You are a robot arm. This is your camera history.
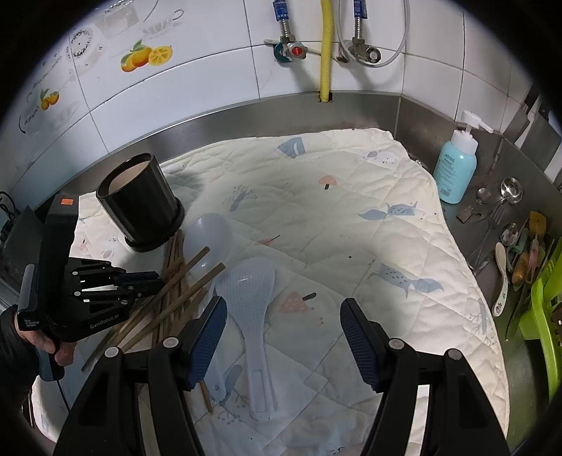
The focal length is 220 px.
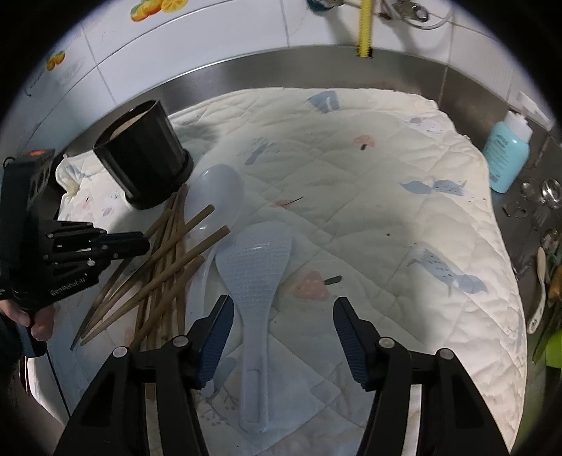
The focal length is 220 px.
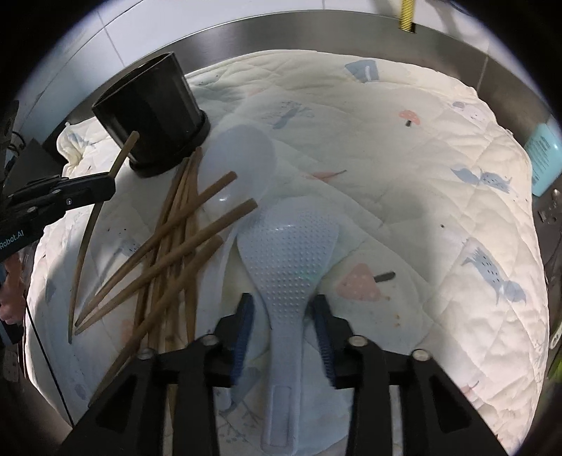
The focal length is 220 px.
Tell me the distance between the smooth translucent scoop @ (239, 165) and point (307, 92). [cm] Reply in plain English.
The distance is about 15.2 centimeters.
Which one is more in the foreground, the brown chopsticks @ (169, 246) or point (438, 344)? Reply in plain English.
Point (438, 344) is the nearer one.
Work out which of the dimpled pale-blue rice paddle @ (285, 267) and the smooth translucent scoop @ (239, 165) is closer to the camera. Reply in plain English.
The dimpled pale-blue rice paddle is closest.
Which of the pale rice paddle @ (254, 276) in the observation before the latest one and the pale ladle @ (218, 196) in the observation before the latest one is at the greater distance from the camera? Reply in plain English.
The pale ladle lies farther out.
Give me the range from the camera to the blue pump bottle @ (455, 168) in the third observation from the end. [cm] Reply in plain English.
Its depth is about 23.9 centimeters.
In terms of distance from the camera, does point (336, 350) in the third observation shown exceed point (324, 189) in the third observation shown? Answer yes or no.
no
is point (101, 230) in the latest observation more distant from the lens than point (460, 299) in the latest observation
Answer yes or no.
yes
